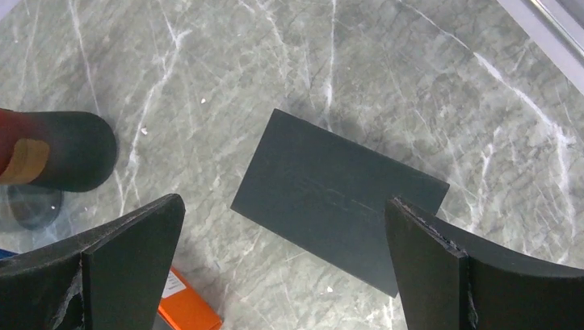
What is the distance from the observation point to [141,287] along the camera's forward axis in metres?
0.11

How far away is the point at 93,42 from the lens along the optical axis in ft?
1.33

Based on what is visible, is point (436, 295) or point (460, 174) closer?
point (436, 295)

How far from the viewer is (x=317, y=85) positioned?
0.33 m

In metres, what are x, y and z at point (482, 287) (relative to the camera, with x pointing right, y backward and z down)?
(0.039, -0.072, 0.025)

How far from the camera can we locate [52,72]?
0.42 meters

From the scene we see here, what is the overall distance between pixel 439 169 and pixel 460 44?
108 millimetres

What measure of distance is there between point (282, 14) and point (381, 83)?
120mm

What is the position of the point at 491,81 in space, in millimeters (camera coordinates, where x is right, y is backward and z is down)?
(165, -285, -70)

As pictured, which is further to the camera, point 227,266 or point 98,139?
point 98,139

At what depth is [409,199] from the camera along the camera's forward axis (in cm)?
27.6

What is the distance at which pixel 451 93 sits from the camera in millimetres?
294

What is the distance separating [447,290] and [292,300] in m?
0.26

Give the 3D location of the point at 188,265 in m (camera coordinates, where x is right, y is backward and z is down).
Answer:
(-0.105, -0.357, 0.101)

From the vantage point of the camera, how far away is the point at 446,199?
291 millimetres

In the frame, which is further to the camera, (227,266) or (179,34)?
(179,34)

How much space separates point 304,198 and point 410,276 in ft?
0.61

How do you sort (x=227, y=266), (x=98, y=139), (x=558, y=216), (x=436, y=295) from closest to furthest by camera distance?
(x=436, y=295) → (x=558, y=216) → (x=227, y=266) → (x=98, y=139)

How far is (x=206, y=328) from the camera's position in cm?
31.9

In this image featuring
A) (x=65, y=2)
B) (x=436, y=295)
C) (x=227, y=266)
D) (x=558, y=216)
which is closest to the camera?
(x=436, y=295)

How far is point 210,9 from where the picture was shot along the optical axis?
363mm

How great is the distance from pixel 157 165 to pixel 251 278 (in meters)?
0.15

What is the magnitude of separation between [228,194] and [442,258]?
0.28m
